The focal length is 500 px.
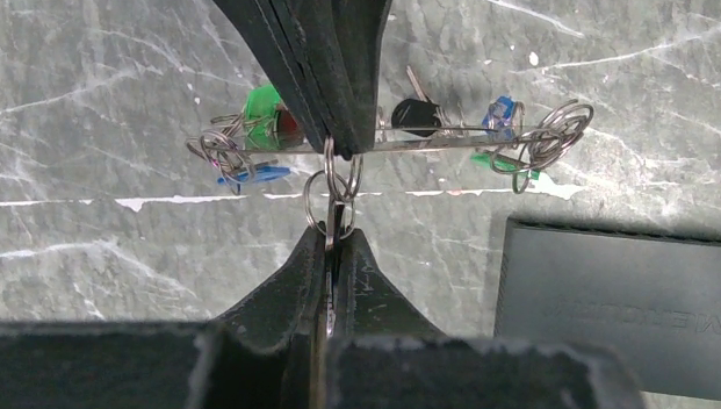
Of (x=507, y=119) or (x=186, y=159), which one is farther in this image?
(x=186, y=159)

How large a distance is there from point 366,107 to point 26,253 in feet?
1.243

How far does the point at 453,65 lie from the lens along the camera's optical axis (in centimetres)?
32.1

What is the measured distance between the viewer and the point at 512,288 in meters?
0.320

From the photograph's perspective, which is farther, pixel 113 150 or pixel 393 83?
pixel 113 150

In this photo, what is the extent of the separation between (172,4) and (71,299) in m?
0.237

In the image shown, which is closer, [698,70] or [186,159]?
[698,70]

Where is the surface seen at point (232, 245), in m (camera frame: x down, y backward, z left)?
(0.029, -0.364, 0.092)

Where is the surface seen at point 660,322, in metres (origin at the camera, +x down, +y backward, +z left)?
(0.073, -0.313, -0.186)

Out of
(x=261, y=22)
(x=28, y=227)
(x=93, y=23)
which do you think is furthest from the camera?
(x=28, y=227)

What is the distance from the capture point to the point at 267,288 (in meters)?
0.098

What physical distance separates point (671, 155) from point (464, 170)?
0.427 ft

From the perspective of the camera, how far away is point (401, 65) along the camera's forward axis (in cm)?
32.5

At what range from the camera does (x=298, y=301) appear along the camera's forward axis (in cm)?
9.1

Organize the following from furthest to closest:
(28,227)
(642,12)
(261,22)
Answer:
(28,227) > (642,12) > (261,22)

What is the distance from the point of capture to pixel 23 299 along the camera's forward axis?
396 mm

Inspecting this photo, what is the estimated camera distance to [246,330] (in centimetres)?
7.7

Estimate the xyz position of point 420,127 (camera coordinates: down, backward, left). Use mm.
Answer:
(-51, -329, -40)

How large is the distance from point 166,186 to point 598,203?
299 millimetres

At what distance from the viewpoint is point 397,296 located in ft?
0.310

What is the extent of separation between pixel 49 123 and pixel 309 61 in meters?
0.346

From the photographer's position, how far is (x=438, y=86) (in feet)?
1.066

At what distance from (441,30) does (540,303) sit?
18.5 centimetres
